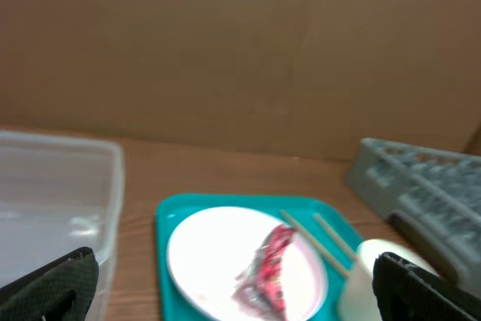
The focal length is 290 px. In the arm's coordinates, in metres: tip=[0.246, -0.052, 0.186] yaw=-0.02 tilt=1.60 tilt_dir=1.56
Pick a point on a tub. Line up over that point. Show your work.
Tub: pixel (31, 205)
Where the gripper would land: below the image
Error right in the image ~ -0.203 m
Error up in the image ~ 0.212 m
Image right, in the arm's axes = (cos(yaw), sin(yaw)) = (cos(-0.02), sin(-0.02)) = (1.000, -0.020)
Image up, in the arm's axes = (-sin(yaw), cos(yaw)) = (0.020, 1.000)
Move = error right * image right + error up * image up = -0.203 * (1.000, -0.020) + 0.212 * (0.020, 1.000) = (-0.199, 0.216) m
Target = tip + move = (0.246, -0.052) + (-0.199, 0.216) = (0.047, 0.164) m
Distance to move = sqrt((-0.199)**2 + 0.216**2) = 0.294 m
Lined up before moving (within 0.02 m)? 0.294 >= 0.02, so no
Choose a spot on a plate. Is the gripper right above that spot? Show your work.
Plate: pixel (205, 259)
Where the gripper would land: below the image
Error right in the image ~ 0.009 m
Error up in the image ~ 0.189 m
Image right, in the arm's axes = (cos(yaw), sin(yaw)) = (cos(-0.02), sin(-0.02)) = (1.000, -0.020)
Image up, in the arm's axes = (-sin(yaw), cos(yaw)) = (0.020, 1.000)
Move = error right * image right + error up * image up = 0.009 * (1.000, -0.020) + 0.189 * (0.020, 1.000) = (0.013, 0.189) m
Target = tip + move = (0.246, -0.052) + (0.013, 0.189) = (0.259, 0.137) m
Distance to move = sqrt(0.013**2 + 0.189**2) = 0.189 m
Lined up (within 0.02 m)? 0.189 >= 0.02, so no
